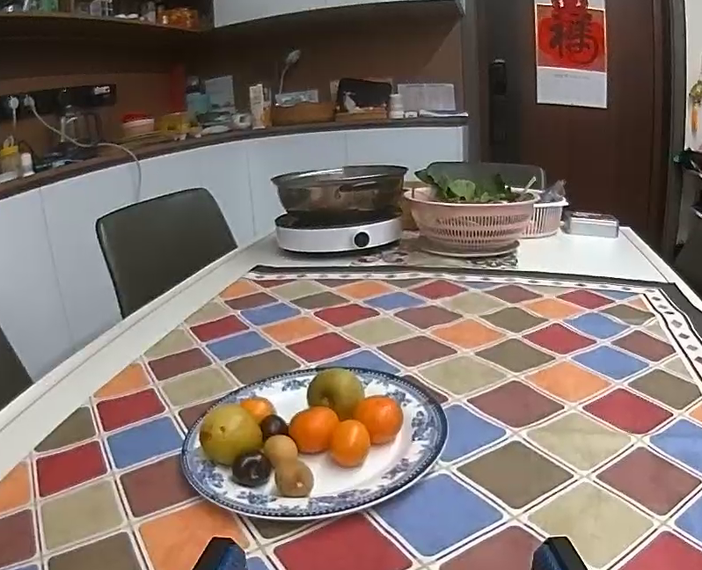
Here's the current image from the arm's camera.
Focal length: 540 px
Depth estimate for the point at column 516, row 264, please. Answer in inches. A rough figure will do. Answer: 35 inches.
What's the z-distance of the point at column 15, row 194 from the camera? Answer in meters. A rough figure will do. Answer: 1.08 meters.
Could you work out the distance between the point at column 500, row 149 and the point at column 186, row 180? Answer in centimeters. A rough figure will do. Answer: 141 centimeters.
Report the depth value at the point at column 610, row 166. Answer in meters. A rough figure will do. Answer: 2.27 meters.
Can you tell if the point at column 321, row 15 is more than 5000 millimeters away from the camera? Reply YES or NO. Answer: NO.
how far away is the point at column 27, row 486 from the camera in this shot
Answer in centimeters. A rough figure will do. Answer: 39 centimeters.
